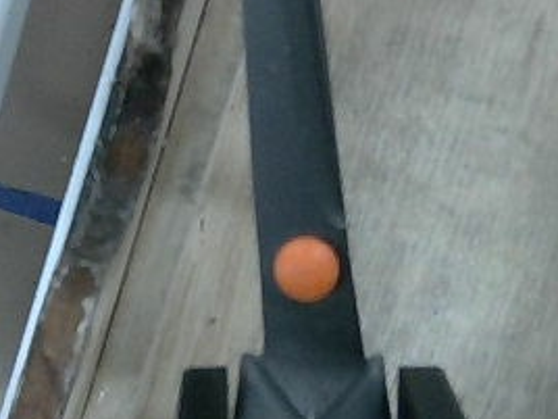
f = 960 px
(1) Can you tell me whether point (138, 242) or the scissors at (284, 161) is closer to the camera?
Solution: That's the scissors at (284, 161).
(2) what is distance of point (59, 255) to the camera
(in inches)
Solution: Roughly 6.7 in.
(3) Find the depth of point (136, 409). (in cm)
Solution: 20.2 cm, roughly.
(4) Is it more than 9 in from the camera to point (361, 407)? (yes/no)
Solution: No.
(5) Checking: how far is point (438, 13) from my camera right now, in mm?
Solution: Roughly 212 mm.
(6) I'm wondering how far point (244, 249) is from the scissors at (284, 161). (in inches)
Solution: 2.8 in
